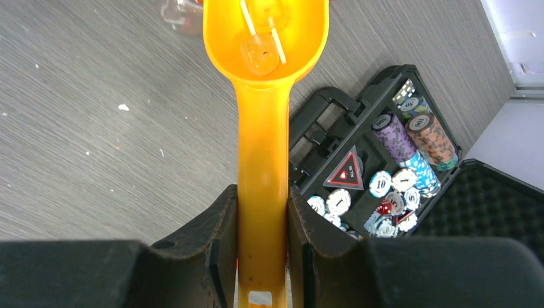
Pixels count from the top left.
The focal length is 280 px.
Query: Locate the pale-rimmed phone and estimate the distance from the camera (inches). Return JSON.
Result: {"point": null, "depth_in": null}
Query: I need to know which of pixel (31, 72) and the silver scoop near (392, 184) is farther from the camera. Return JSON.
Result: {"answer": null}
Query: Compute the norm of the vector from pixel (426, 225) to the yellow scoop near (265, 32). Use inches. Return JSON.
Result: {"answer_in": 17.9}
